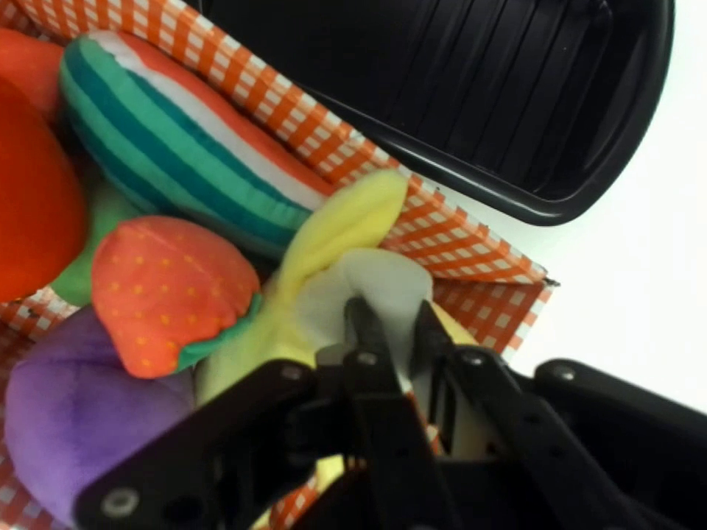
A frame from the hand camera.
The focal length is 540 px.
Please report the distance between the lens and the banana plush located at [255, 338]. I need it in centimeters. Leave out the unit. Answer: 18.2
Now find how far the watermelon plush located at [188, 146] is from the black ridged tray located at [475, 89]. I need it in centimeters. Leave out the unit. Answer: 18.7
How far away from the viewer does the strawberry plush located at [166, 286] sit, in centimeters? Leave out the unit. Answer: 16.9
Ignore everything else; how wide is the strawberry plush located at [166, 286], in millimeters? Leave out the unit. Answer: 50
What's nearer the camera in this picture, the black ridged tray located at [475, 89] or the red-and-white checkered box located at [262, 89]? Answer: red-and-white checkered box
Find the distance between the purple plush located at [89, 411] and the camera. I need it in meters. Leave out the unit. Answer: 0.171
